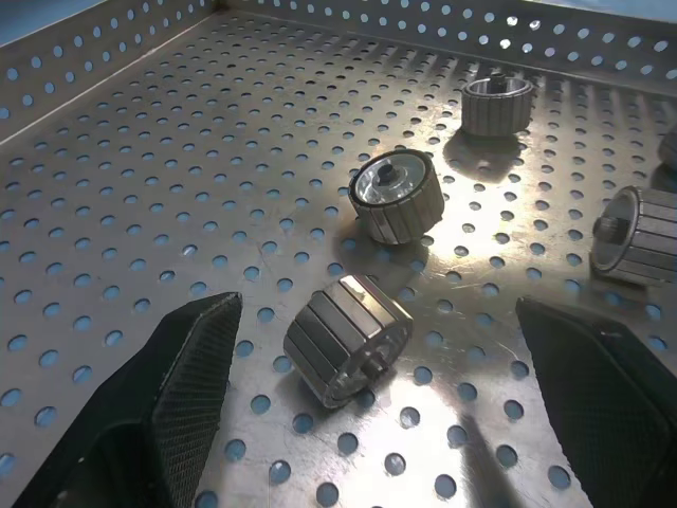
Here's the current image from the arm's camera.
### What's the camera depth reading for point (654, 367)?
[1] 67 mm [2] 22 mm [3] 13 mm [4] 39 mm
[1]

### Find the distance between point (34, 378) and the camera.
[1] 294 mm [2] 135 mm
[2]

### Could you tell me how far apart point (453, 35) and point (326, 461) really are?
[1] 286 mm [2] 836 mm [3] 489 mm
[1]

